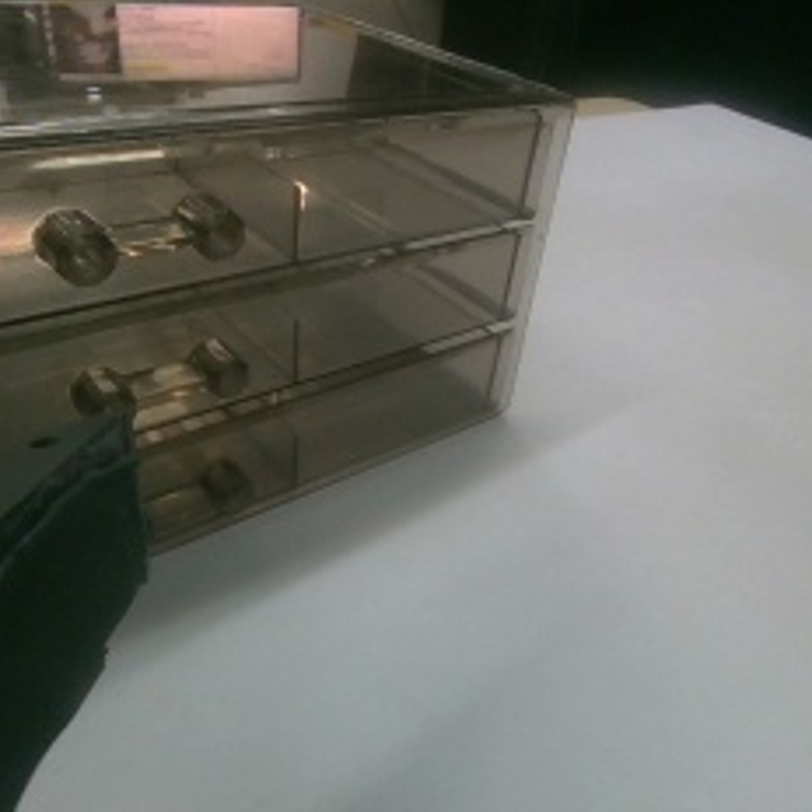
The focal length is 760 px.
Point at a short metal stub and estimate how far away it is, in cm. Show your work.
Location: (78, 246)
Edges: (43, 218), (110, 274)
Size in the image = √((110 − 43)² + (274 − 218)²) = 87 px
Actual size ≈ 1.5 cm
Depth = focal length × actual size ÷ size in the image = 760 × 1.5 ÷ 87 = 13.1 cm
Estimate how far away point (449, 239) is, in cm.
19.9
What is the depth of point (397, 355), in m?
0.208
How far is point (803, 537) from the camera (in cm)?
22.5
